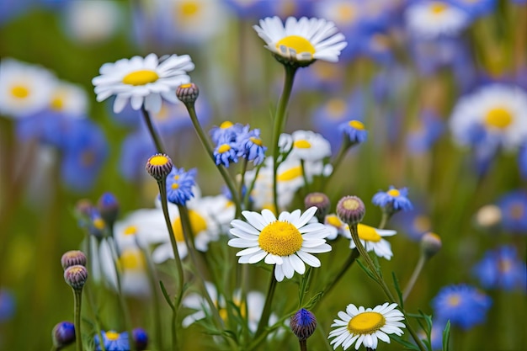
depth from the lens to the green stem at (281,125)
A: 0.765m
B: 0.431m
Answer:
B
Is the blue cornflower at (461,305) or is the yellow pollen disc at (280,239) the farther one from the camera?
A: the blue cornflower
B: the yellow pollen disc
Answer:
A
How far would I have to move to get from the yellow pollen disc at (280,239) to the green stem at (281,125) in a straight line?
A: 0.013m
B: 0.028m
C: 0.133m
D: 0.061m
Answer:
D
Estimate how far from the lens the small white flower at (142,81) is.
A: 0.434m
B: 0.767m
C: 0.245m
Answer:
A
